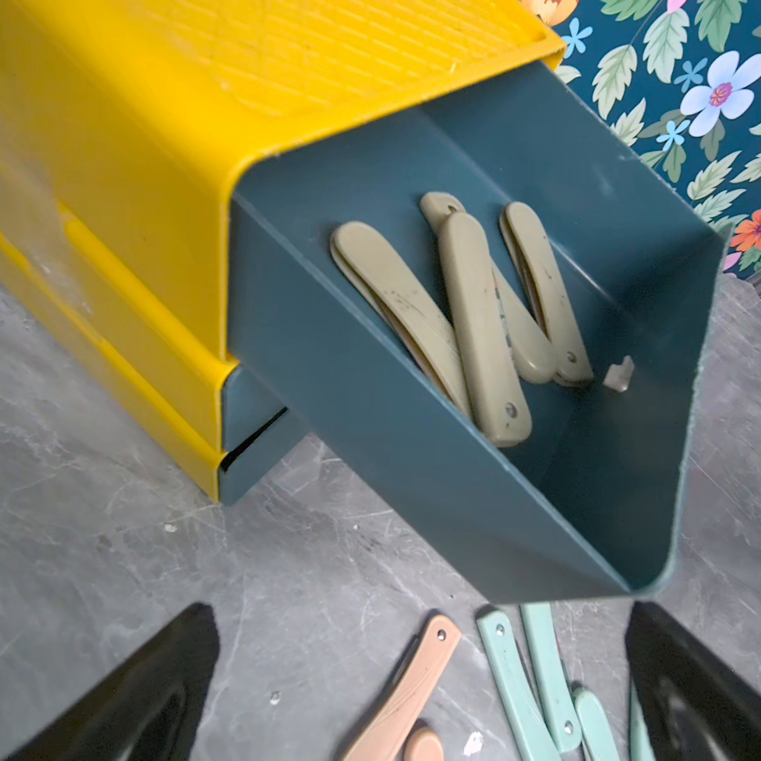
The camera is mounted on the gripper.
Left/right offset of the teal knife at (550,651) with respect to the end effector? Close to 3.2 in to the right.
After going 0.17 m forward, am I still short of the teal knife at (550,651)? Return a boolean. False
